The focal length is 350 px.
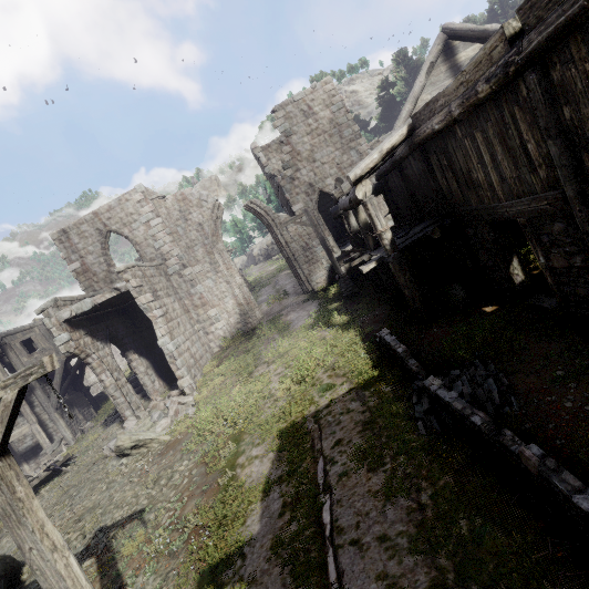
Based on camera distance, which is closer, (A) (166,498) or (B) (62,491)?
(A) (166,498)

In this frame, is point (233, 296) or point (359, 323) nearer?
point (359, 323)

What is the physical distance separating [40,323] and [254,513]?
23.1 m

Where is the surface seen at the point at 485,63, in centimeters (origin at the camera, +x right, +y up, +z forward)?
(350, 423, 607)

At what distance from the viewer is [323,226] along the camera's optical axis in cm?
2175

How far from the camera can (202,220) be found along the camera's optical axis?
2141cm

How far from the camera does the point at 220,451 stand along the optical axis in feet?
33.1

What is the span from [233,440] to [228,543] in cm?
391

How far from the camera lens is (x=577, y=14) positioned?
13.5 ft

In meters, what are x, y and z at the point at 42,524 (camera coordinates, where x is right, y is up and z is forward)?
(-3.25, -2.95, 4.94)

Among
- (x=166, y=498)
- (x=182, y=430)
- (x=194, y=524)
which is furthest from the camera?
(x=182, y=430)

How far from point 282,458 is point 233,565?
2.27 m

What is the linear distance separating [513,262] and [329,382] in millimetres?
5845

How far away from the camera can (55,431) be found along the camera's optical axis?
23902mm

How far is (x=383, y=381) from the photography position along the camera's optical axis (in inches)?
356

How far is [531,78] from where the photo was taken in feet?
17.1

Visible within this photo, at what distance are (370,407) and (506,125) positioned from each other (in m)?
6.51

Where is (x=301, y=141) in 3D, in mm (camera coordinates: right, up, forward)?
(460, 9459, 21160)

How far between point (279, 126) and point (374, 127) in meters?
50.3

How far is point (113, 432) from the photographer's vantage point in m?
19.1

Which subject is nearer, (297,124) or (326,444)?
(326,444)

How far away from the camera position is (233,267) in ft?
72.0

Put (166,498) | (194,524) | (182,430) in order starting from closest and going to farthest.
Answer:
1. (194,524)
2. (166,498)
3. (182,430)
